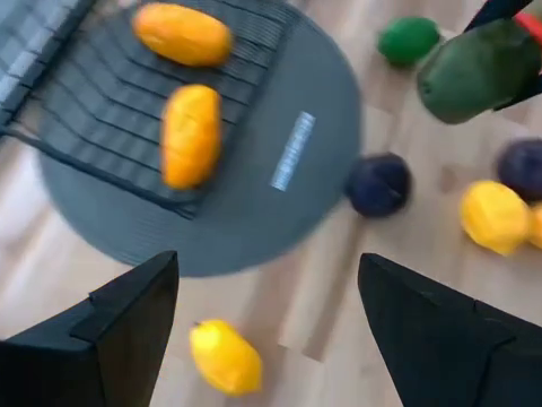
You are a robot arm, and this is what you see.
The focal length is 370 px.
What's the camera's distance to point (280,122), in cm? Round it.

41

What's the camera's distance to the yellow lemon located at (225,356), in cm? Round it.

29

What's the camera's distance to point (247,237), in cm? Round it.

37

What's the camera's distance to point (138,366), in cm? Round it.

7

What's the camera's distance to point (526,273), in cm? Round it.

38

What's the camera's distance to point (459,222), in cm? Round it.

39

